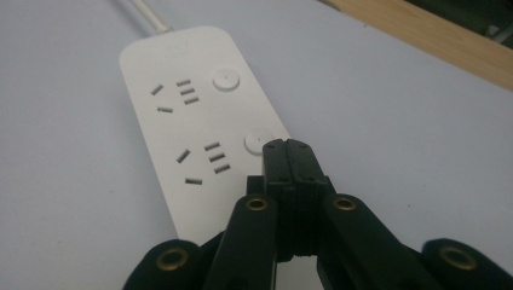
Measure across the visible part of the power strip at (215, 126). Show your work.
Physical size ≈ 6.4 cm
Opposite edges: (149, 149), (271, 107)
Apparent size = √((271 - 149)² + (149 - 107)²) = 129 px
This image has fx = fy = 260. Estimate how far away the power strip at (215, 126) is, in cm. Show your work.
Depth = focal length × physical size / apparent size = 260 × 6.4 / 129 = 12.9 cm
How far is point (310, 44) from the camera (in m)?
0.208
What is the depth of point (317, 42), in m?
0.211
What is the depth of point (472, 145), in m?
0.186
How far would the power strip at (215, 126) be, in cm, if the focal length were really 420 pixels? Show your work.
Depth = focal length × physical size / apparent size = 420 × 6.4 / 129 = 20.8 cm
